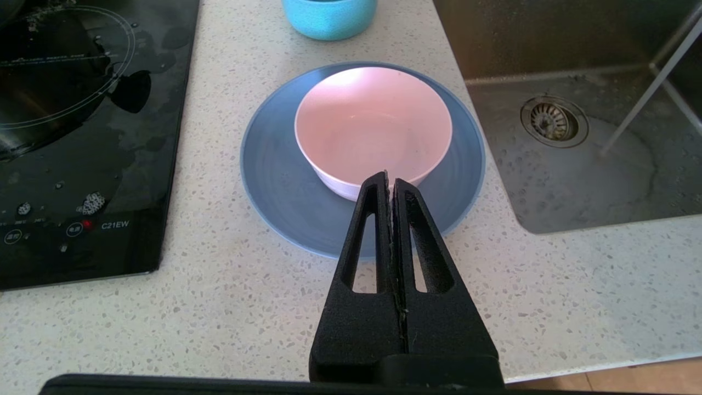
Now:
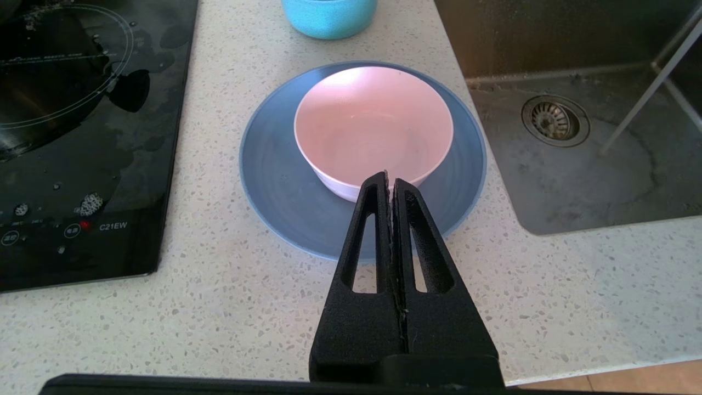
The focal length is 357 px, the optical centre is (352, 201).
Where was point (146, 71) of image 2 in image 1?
[147, 72]
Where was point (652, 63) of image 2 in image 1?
[651, 65]
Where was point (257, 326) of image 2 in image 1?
[258, 323]
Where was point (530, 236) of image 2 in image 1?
[528, 235]
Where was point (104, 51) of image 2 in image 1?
[106, 52]
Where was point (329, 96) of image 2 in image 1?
[330, 97]
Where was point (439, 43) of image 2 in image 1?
[438, 44]
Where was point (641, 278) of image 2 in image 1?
[639, 277]
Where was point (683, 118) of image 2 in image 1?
[681, 119]
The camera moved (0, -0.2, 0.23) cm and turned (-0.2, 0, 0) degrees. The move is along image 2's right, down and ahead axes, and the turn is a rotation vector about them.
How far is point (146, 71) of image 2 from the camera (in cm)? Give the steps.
In image 1: (147, 72)
Lens distortion: small
With the camera's turn undone = (147, 72) rotated by (0.2, 0, 0) degrees = (147, 71)
Parallax in x = 147 - 146 = 1 px, too small to triangulate
Estimated depth ~ 36.4 cm
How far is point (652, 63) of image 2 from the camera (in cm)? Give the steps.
In image 1: (651, 65)
Lens distortion: small
With the camera's turn undone = (651, 65) rotated by (0.2, 0, 0) degrees = (651, 64)
Parallax in x = 651 - 652 = -1 px, too small to triangulate
Estimated depth ~ 67.2 cm
